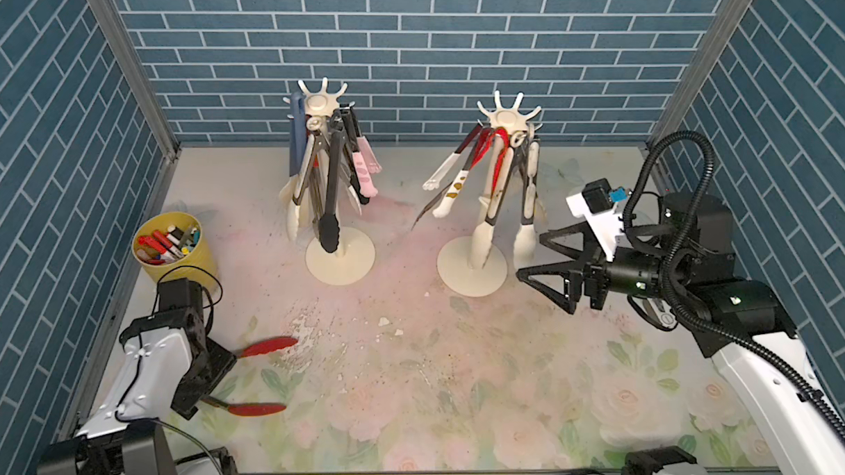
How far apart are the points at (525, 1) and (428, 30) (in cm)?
19.4
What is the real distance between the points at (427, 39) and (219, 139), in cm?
57.0
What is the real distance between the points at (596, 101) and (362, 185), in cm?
66.3
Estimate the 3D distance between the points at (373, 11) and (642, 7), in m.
0.525
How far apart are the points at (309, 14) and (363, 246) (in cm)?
47.4
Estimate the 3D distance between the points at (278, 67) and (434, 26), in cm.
34.3
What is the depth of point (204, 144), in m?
1.273
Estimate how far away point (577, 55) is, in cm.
107.6
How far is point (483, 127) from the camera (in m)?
0.699
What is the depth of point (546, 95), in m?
1.166
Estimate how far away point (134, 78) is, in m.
1.090
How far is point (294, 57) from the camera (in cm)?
107.8
